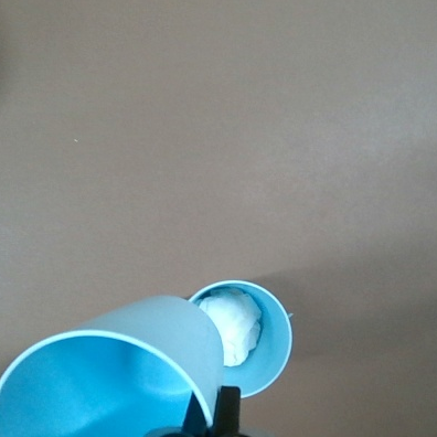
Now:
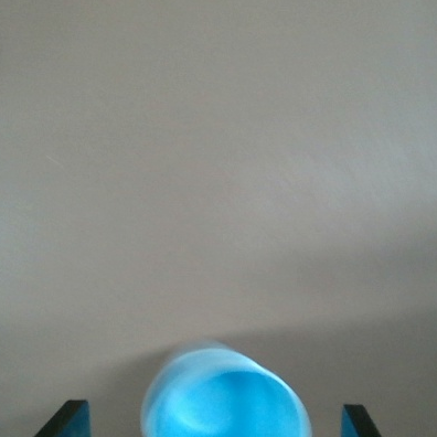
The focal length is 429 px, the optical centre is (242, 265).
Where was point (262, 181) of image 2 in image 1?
[259, 140]
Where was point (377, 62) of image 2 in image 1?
[356, 19]
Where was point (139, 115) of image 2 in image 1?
[144, 92]
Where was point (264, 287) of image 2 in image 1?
[270, 236]
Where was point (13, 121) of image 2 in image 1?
[36, 109]
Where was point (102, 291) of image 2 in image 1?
[126, 251]
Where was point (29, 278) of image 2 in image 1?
[62, 245]
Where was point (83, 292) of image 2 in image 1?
[109, 253]
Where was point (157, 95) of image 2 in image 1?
[157, 72]
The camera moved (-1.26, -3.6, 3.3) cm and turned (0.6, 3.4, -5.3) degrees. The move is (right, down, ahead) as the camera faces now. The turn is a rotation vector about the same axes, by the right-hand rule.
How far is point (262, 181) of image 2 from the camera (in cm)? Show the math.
Same point in image 1: (259, 140)
Lens distortion: small
With the camera's turn undone = (259, 140) rotated by (-0.6, -3.4, 5.3) degrees = (245, 146)
Disparity in y = 146 - 181 = -35 px
Pixels from centre = 146 - 265 = -119 px
Depth = (focal length · move down - pixels from centre · move ahead) / disparity = (429 · (-3.6) - (-119) · 3.3) / (-35) = (-1544.4 - (-392.7)) / (-35) = -1151.7 / (-35) = 32.9 cm
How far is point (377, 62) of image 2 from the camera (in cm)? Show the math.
Same point in image 1: (356, 19)
Lens distortion: small
With the camera's turn undone = (356, 19) rotated by (-0.6, -3.4, 5.3) degrees = (350, 39)
Disparity in x = 350 - 377 = -27 px
Pixels from centre = 350 - 242 = 108 px
Depth = (focal length · move right - pixels from centre · move ahead) / disparity = (429 · (-1.26) - 108 · 3.3) / (-27) = (-540.54 - 356.4) / (-27) = -896.94 / (-27) = 33.2 cm
